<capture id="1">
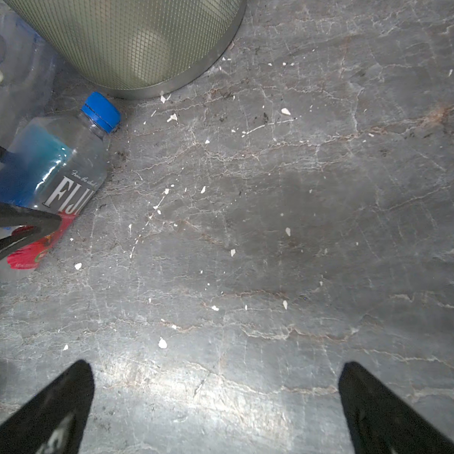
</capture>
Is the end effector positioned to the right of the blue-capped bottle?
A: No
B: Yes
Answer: B
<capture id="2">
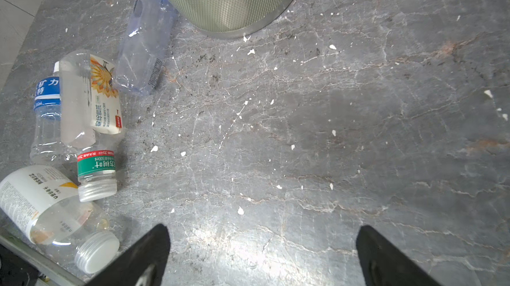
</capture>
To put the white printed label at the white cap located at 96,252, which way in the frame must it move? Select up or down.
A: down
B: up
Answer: A
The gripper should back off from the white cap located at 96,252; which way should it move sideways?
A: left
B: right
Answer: B
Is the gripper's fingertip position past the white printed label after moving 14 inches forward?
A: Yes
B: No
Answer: A
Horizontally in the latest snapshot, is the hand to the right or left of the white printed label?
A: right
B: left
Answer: A
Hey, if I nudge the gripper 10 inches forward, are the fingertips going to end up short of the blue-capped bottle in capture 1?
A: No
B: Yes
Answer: A
